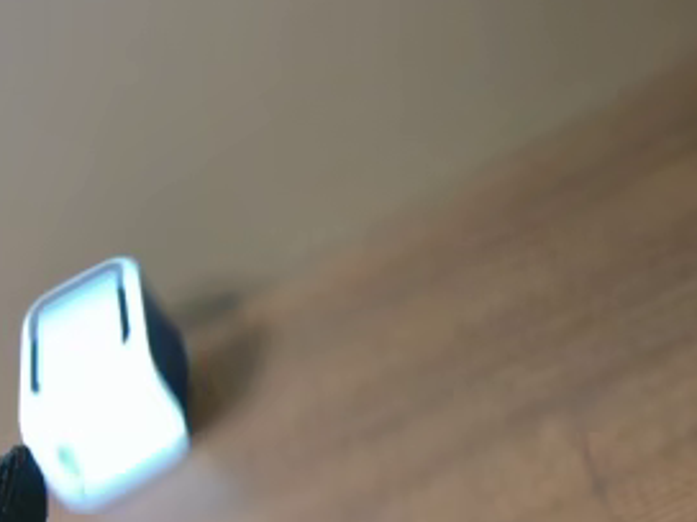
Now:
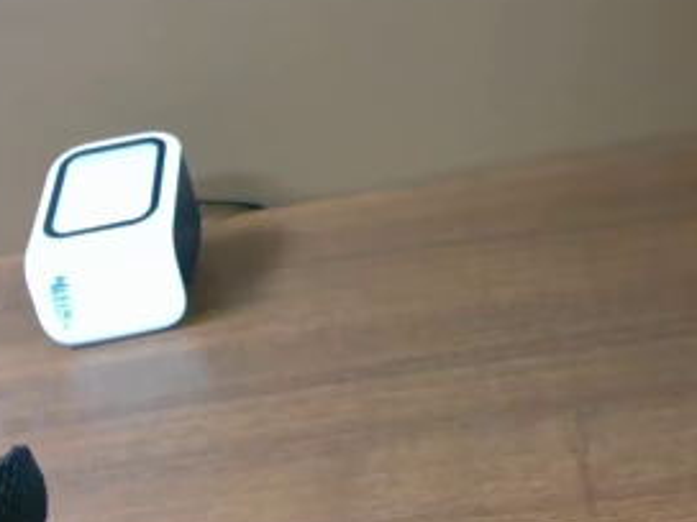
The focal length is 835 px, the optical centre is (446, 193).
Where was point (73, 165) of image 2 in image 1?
[42, 316]
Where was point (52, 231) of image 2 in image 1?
[36, 386]
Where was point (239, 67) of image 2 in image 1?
[173, 182]
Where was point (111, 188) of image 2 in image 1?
[83, 329]
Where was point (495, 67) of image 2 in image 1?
[413, 100]
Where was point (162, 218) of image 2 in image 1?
[138, 345]
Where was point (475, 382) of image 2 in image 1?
[470, 408]
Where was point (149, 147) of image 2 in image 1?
[109, 276]
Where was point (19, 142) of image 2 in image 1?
out of view
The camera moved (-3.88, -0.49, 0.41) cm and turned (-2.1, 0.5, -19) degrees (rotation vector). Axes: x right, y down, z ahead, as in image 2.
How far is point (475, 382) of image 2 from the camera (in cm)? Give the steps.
Match in image 1: (470, 408)
Lens distortion: small
Without the rotation = (470, 408) rotated by (2.1, -0.5, 19) degrees = (397, 371)
Shift in x = 397 − 475 = -78 px
Pixels from centre = 397 − 446 = -49 px
Depth = (focal length × move right − pixels from centre × move ahead) ÷ shift = (835 × (-3.88) − (-49) × 0.41) ÷ (-78) = (-3239.8 − (-20.09)) ÷ (-78) = -3219.71 ÷ (-78) = 41.3 cm
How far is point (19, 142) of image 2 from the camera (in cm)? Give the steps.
Match in image 1: out of view, so can't triangulate
Depth ≈ 60.7 cm
